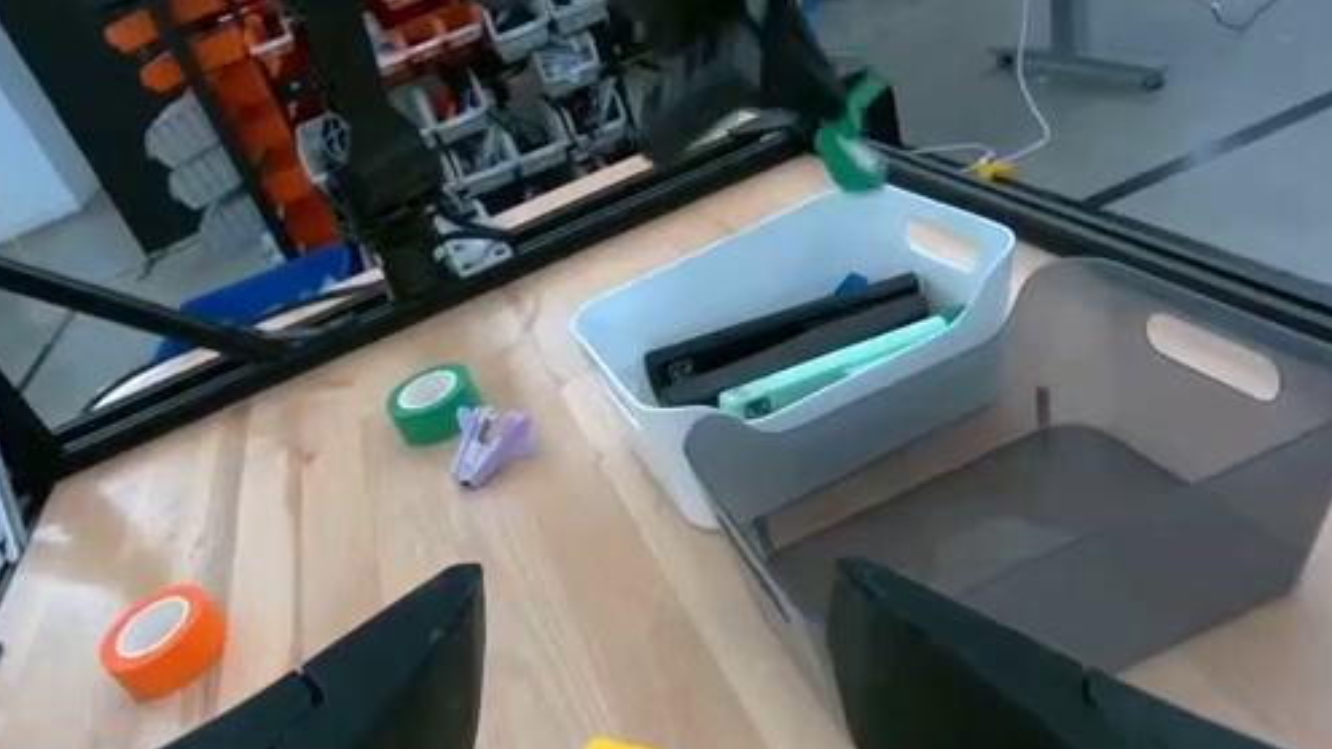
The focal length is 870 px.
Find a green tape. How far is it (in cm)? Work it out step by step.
Position in the image: (439, 390)
Endpoints: (394, 425), (474, 385)
Apparent span = sqrt((474 - 394)^2 + (425 - 385)^2) = 89 px
Real span ≈ 5.9 cm
Depth = focal length * real span / apparent span = 870 * 5.9 / 89 = 57.7 cm
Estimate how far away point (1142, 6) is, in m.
3.15
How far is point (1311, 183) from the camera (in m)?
1.98
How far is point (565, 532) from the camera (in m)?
0.46
